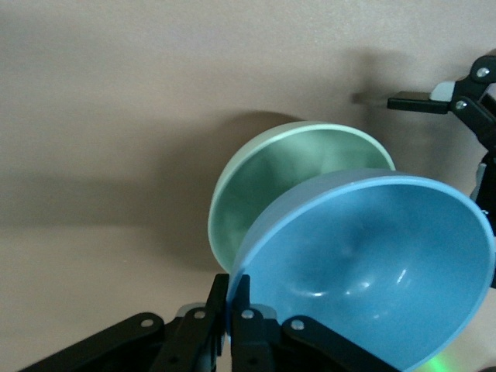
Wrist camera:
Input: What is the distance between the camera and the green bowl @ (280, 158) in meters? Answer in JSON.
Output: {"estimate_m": 0.222}
